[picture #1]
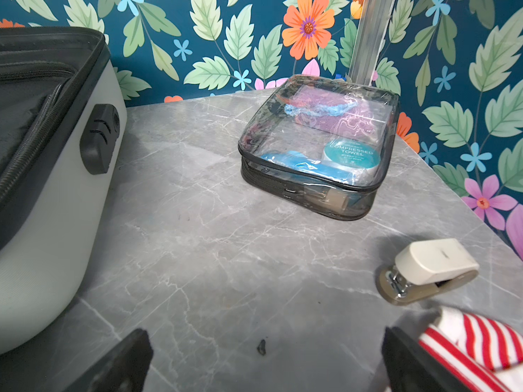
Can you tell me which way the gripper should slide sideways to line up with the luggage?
Left.
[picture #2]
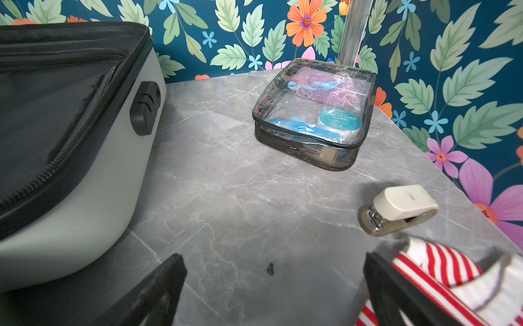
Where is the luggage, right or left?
Left.
